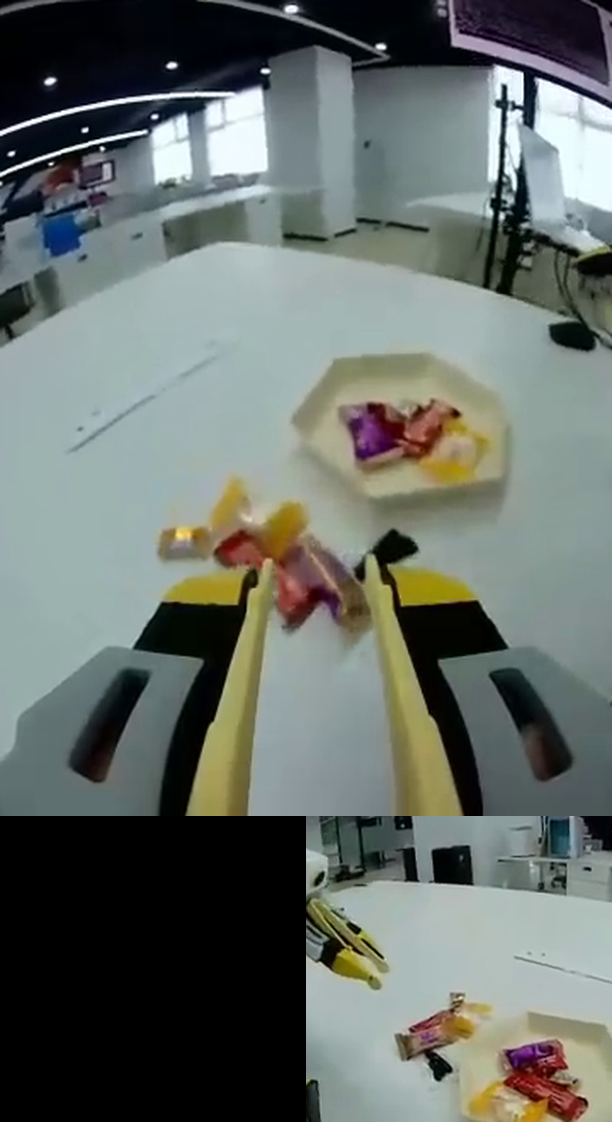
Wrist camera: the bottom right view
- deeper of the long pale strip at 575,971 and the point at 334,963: long pale strip at 575,971
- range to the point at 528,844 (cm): 267.2
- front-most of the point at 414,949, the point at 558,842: point at 414,949
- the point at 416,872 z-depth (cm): 378.9
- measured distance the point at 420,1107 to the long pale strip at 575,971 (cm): 40.8
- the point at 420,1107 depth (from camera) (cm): 32.8
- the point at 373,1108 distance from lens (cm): 32.8
